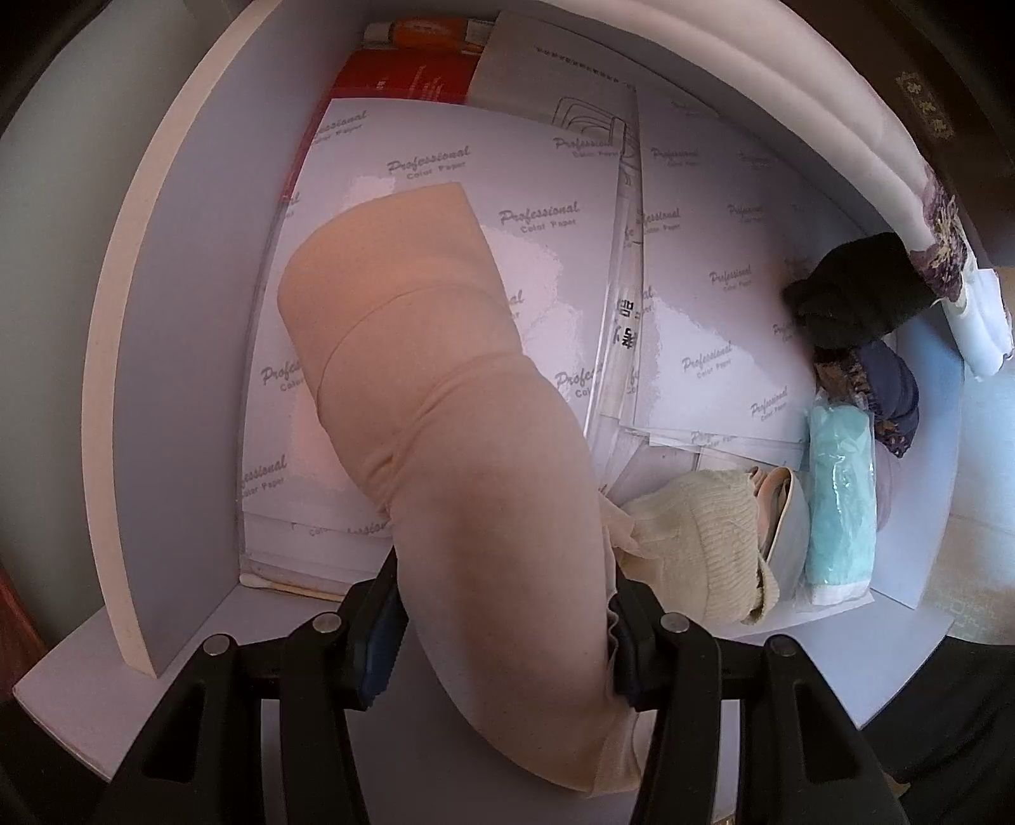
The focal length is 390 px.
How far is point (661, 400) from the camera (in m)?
0.162
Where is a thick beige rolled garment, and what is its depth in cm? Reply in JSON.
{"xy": [445, 407], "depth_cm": 9.7}
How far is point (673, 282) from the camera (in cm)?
15.7
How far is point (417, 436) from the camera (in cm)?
9.8
